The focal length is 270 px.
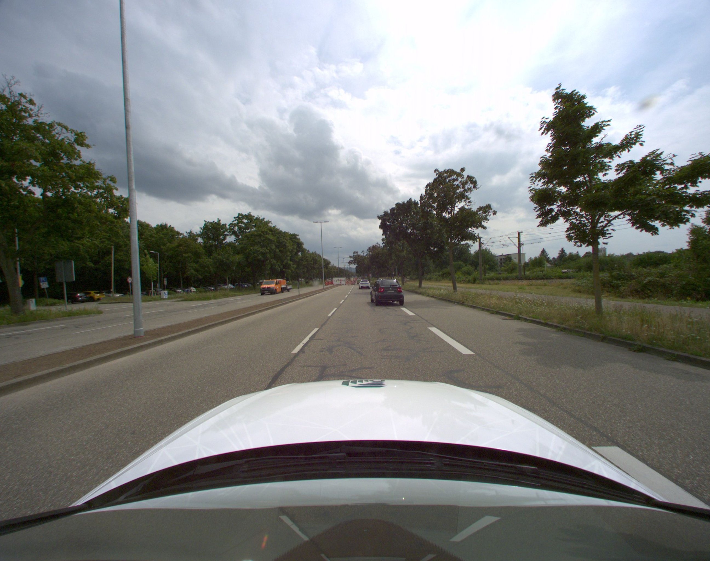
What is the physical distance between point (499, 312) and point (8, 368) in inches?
530

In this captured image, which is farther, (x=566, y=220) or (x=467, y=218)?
(x=467, y=218)

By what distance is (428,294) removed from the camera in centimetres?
2367

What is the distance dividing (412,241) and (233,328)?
953 inches

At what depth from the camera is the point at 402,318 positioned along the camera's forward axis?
997 centimetres

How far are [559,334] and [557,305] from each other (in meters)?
3.66

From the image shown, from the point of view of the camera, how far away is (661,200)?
20.5 ft

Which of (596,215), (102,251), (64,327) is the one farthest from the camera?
(102,251)

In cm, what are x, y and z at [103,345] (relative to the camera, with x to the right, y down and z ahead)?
(-562, 144, 584)

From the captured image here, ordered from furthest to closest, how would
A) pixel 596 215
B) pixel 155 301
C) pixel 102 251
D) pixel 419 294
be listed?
pixel 102 251 > pixel 155 301 > pixel 419 294 > pixel 596 215

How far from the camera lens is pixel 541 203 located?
9230 millimetres

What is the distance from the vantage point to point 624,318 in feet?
21.3

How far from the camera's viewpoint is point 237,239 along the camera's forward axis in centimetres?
4780

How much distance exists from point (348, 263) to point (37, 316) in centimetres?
6754

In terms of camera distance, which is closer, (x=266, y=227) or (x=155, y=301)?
(x=155, y=301)

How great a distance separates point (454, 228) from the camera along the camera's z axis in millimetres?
18780

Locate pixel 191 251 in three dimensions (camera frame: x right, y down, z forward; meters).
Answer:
(-26.29, -4.22, 41.41)

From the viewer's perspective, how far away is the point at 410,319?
10.1 meters

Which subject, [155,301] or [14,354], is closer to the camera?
[14,354]

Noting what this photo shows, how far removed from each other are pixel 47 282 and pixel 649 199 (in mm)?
51717

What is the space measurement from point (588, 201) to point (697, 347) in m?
3.84

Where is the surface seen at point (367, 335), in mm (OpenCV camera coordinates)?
(200, 1518, 7264)

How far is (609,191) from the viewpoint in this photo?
6.92m
